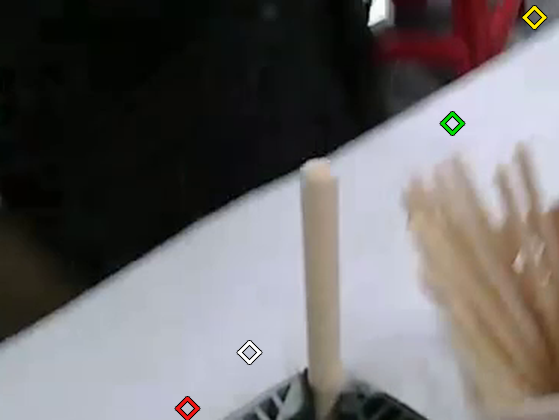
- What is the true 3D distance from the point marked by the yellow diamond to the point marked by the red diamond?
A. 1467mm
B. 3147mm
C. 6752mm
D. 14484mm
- A.
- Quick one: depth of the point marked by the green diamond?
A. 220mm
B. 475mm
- B.
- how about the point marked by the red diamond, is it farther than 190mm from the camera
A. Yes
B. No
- A.
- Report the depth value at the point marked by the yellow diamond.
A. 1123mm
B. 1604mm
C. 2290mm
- B.
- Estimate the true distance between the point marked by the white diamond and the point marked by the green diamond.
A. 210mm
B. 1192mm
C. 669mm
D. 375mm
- A.
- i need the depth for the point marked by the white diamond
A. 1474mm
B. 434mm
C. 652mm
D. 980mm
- B.
